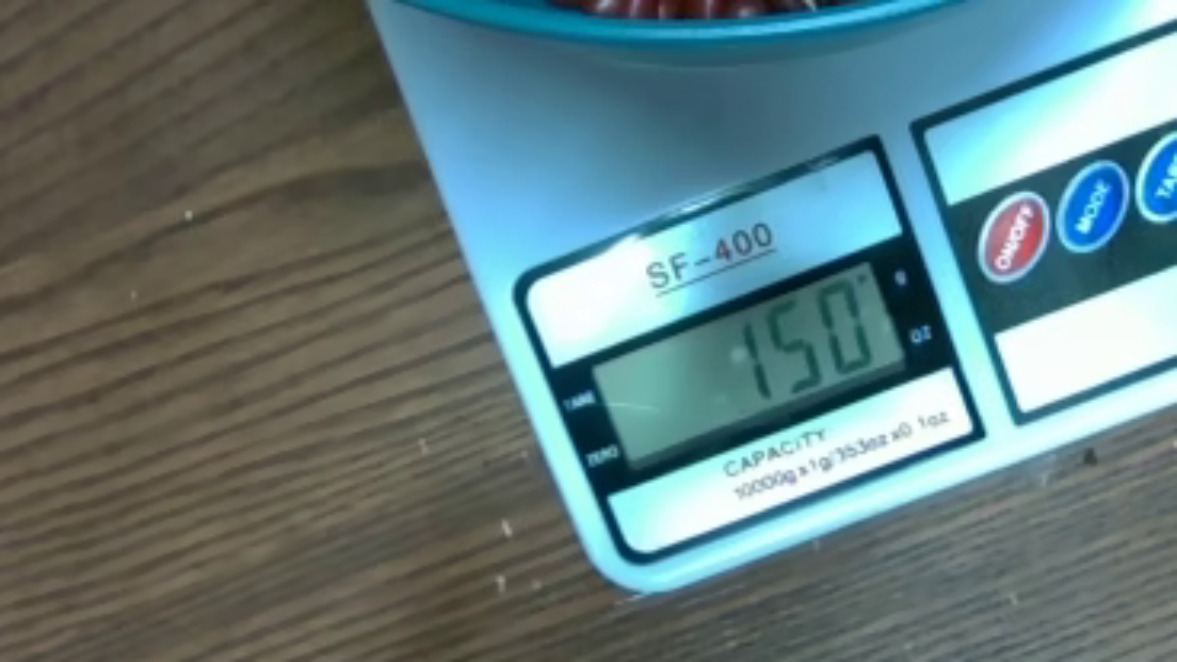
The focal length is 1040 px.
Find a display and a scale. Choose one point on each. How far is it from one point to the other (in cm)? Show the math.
Display: pixel (810, 343), depth: about 18.1 cm
Scale: pixel (868, 263), depth: about 17.9 cm
Gap across the image: about 1.7 cm
Depth gap = 18.1 - 17.9 = 0.2 cm
Total distance = sqrt(gap across the image^2 + depth gap^2) = sqrt(1.7^2 + 0.2^2) = 1.7 cm
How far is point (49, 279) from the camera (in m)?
0.205
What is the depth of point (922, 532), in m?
0.199
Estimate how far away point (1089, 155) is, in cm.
17.7
